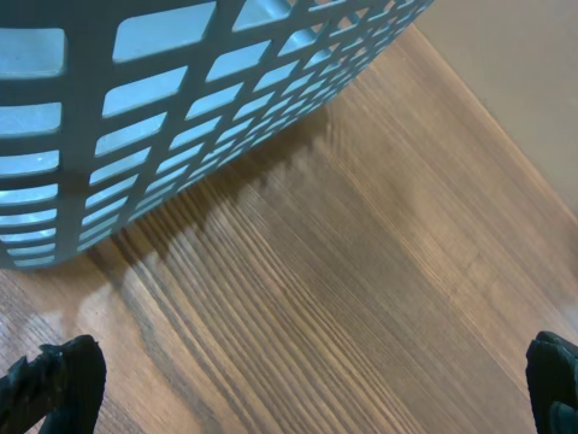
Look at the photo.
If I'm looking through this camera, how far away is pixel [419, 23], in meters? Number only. 0.632
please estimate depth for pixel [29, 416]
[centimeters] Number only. 7.4
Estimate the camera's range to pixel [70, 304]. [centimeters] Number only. 25.3
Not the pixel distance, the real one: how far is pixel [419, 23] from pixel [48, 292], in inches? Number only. 25.3
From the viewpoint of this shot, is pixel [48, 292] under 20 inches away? yes
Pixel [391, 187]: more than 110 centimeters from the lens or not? no
